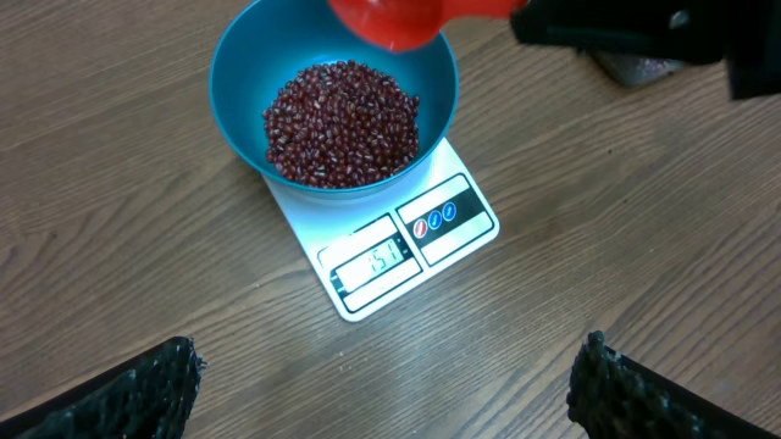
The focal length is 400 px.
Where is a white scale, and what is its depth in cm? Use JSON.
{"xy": [381, 239], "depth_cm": 32.1}
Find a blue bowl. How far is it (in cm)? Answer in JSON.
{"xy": [286, 35], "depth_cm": 31.3}
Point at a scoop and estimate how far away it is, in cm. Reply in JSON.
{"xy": [397, 23], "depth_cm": 20.9}
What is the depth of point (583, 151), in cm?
37.8
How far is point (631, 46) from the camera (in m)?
0.165
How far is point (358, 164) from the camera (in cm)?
29.6
